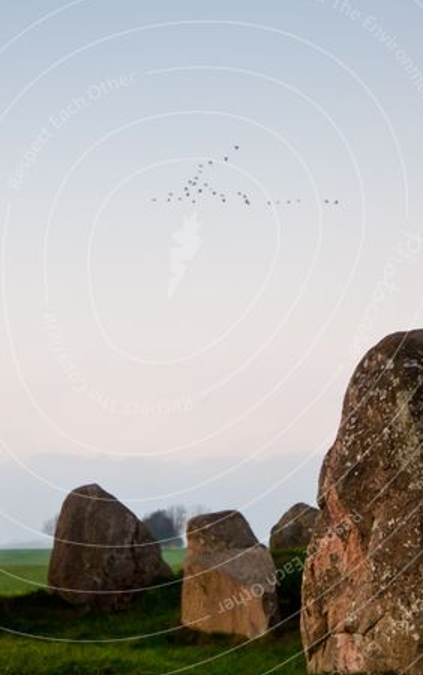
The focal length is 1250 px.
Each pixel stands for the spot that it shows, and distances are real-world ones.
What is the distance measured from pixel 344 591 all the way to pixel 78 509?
42.4ft

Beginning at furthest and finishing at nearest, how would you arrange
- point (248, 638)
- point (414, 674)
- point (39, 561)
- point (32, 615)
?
point (39, 561)
point (32, 615)
point (248, 638)
point (414, 674)

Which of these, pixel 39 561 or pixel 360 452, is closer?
pixel 360 452

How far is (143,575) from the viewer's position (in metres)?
26.5

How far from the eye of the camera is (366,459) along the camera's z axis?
15235 mm

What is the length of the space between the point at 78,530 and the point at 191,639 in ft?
22.1

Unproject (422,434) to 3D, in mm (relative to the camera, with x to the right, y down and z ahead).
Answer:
(2478, 1138, 14846)

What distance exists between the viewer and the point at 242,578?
20.8 m

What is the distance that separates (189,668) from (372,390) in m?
4.96

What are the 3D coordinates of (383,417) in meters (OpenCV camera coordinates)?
(2.08, 0.97, 15.25)

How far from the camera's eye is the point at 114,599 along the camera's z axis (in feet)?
84.6

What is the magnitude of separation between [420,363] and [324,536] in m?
2.42

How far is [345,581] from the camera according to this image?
15.0m

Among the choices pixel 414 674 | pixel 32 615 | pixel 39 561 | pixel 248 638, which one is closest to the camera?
pixel 414 674

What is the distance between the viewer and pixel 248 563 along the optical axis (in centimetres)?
2123

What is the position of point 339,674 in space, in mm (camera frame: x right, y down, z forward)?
(1459, 3836, 14451)

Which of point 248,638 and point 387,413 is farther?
point 248,638

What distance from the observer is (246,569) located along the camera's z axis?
21078mm

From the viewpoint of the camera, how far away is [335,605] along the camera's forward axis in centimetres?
1506

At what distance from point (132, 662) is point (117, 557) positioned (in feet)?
31.3

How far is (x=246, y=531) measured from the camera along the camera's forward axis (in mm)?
22426

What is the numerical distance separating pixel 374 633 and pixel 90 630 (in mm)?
9637

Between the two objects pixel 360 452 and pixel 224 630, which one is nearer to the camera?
pixel 360 452
